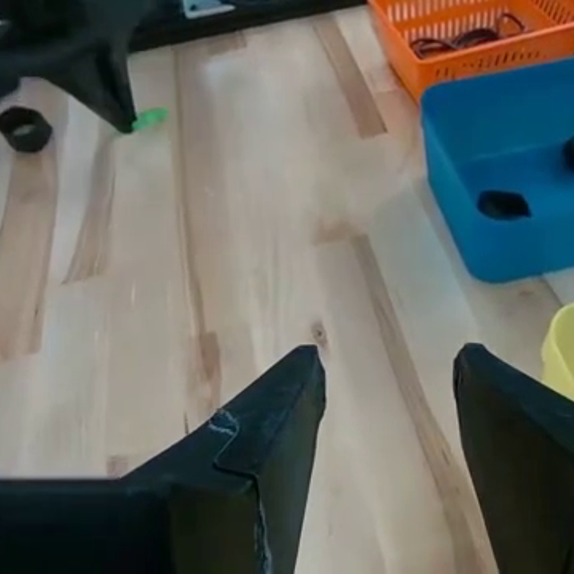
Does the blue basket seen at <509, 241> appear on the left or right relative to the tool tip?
right
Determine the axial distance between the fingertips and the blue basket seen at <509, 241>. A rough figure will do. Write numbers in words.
seven inches
